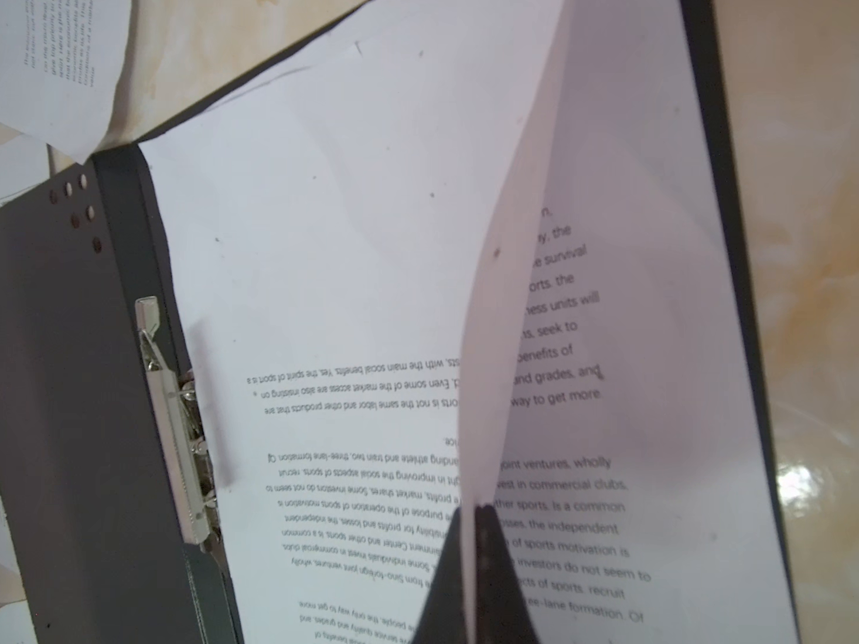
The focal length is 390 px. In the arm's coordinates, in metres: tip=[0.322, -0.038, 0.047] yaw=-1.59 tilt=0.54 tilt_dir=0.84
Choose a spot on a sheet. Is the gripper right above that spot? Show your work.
Sheet: pixel (20, 27)
Spot straight below the gripper: (512, 460)
Gap right in the image: about -0.279 m
Gap up in the image: about 0.175 m
Image right, in the arm's axes = (cos(yaw), sin(yaw)) = (cos(-1.59), sin(-1.59)) = (-0.019, -1.000)
Image up, in the arm's axes = (-sin(yaw), cos(yaw)) = (1.000, -0.019)
Move = gap right * image right + gap up * image up = -0.279 * (-0.019, -1.000) + 0.175 * (1.000, -0.019) = (0.180, 0.276) m
Target = tip + move = (0.322, -0.038) + (0.180, 0.276) = (0.502, 0.238) m
Distance to move = sqrt(0.180^2 + 0.276^2) = 0.330 m
Lined up (within 0.02 m)? 0.330 >= 0.02, so no
